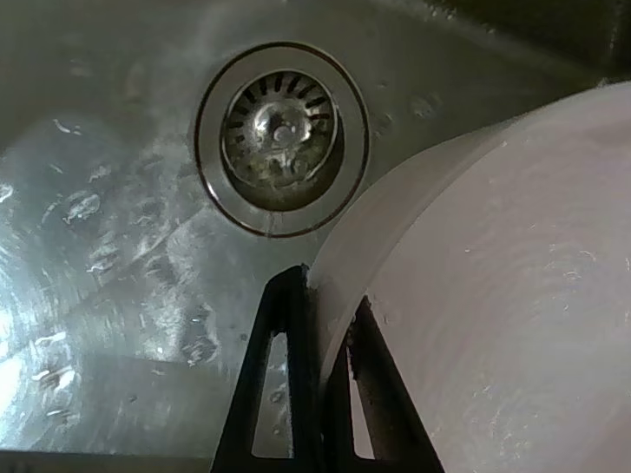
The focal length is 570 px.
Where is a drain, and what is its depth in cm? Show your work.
Position in the image: (282, 147)
Opposite edges: (281, 44), (281, 236)
Span in the image = 236 − 44 = 192 px
Real span ≈ 11.6 cm
Depth = focal length × real span / span in the image = 570 × 11.6 / 192 = 34.4 cm
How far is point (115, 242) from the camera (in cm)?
34.2
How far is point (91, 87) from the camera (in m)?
0.315
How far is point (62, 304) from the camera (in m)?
0.341
